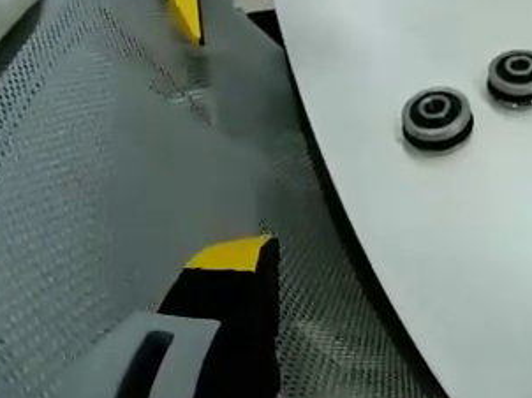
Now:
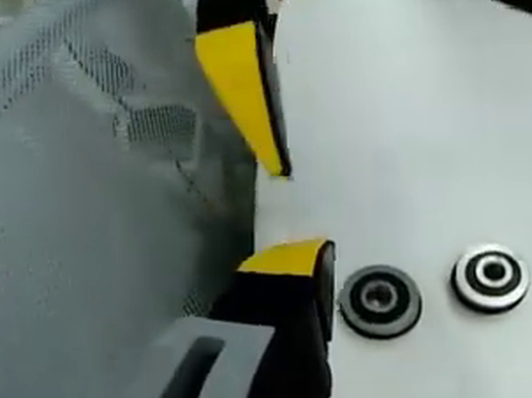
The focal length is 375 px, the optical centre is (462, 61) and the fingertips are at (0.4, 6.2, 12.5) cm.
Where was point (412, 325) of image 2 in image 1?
[468, 125]
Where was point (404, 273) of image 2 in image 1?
[448, 88]
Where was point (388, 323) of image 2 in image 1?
[448, 126]
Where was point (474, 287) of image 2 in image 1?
[508, 80]
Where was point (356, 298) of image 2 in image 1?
[416, 113]
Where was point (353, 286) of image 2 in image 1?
[409, 108]
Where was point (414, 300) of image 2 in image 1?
[464, 104]
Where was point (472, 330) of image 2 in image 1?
[518, 118]
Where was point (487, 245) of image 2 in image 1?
[506, 48]
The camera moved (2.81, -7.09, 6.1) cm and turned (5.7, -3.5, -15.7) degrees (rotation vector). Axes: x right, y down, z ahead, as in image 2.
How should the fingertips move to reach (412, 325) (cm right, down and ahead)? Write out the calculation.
Same point in image 1: (468, 125)
Lens distortion: too large to triangulate
Estimated depth ≈ 15.3 cm
Right of the camera ≈ -2.5 cm
Down from the camera ≈ 13.2 cm
From the fingertips = (right, down, depth) − fingertips = (-2.5, 13.2, 15.3) − (0.4, 6.2, 12.5) = (-2.9, 7.0, 2.8) cm
Would the fingertips close on that exact spot? no
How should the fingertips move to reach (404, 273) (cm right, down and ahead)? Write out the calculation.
Same point in image 1: (448, 88)
Lens distortion: too large to triangulate
Estimated depth ≈ 16.6 cm
Right of the camera ≈ -2.9 cm
Down from the camera ≈ 10.7 cm
From the fingertips = (right, down, depth) − fingertips = (-2.9, 10.7, 16.6) − (0.4, 6.2, 12.5) = (-3.3, 4.5, 4.1) cm
Would the fingertips close on that exact spot? no
